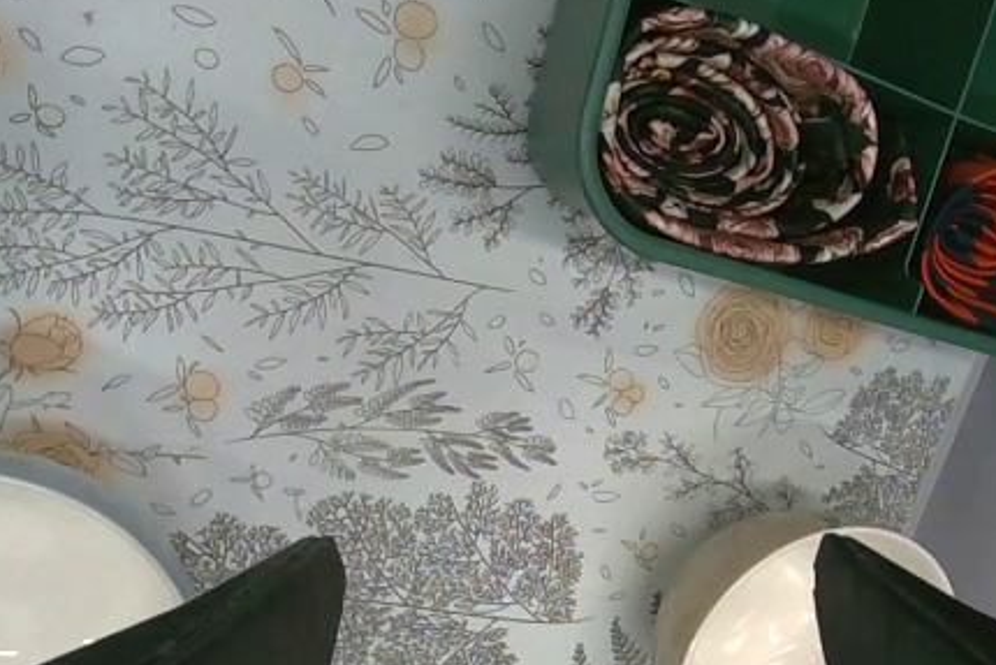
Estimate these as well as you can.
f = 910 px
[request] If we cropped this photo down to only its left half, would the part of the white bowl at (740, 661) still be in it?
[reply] no
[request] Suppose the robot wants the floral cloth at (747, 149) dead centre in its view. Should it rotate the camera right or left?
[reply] right
